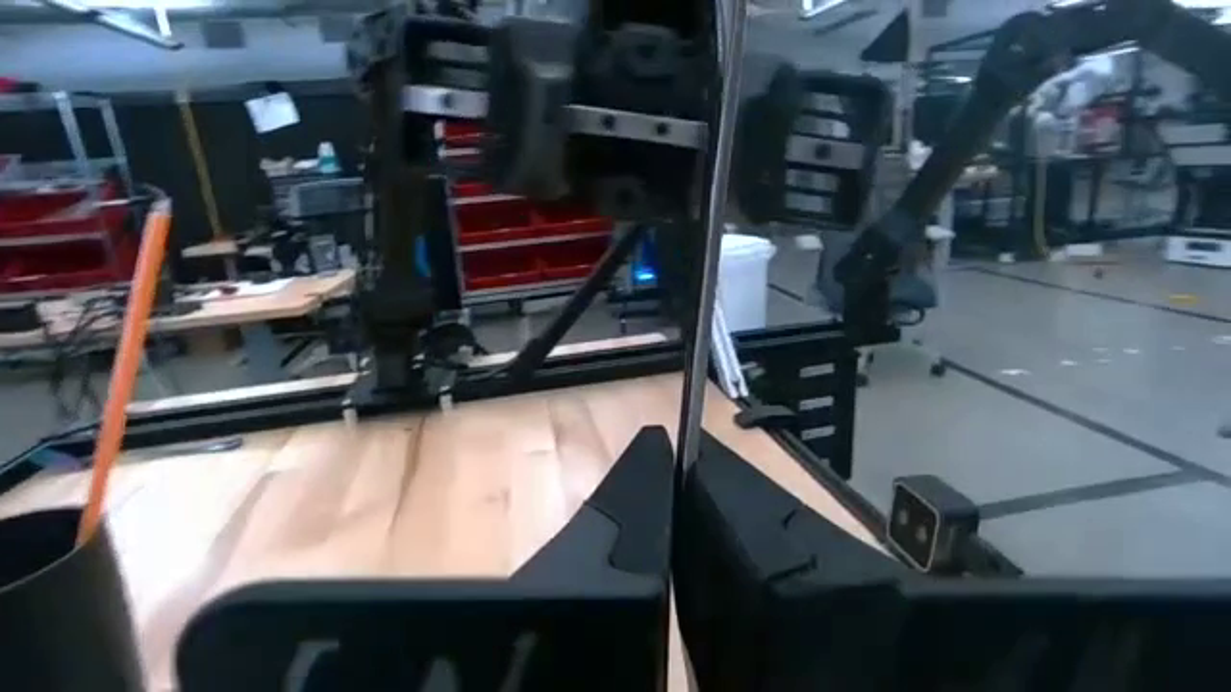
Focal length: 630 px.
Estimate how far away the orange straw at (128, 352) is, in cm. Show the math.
Physical span ≈ 14.2 cm
Endpoints: (87, 538), (163, 201)
Span in the image = sqrt((163 - 87)^2 + (538 - 201)^2) = 345 px
Depth = focal length * physical span / span in the image = 630 * 14.2 / 345 = 25.9 cm
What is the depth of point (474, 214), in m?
4.715
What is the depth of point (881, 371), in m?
3.223
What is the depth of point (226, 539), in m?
0.491
